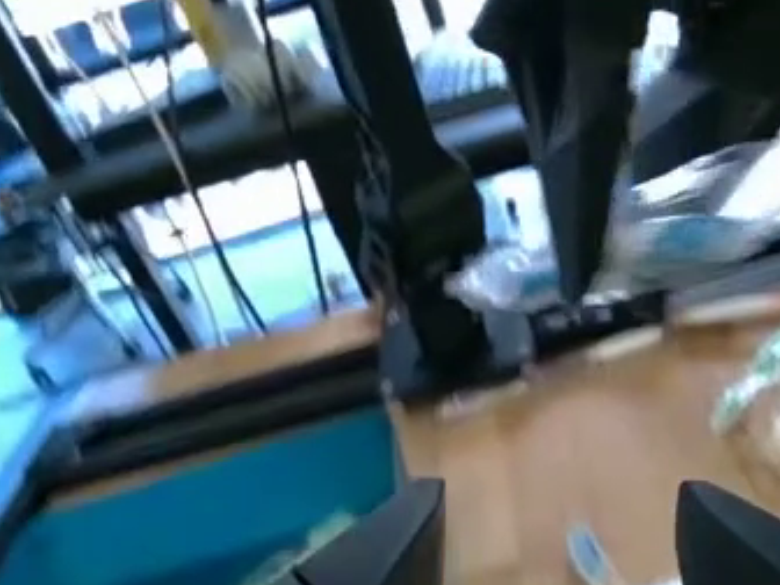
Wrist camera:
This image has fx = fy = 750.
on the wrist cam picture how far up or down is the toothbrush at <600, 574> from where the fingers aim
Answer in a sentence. In the wrist view, the vertical jog that puts the tool tip in line with the toothbrush at <600, 574> is 182 mm down.
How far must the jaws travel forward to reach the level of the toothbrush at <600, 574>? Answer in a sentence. The gripper's remaining advance to be level with the toothbrush at <600, 574> is 250 mm.
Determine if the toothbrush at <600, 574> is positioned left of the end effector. No
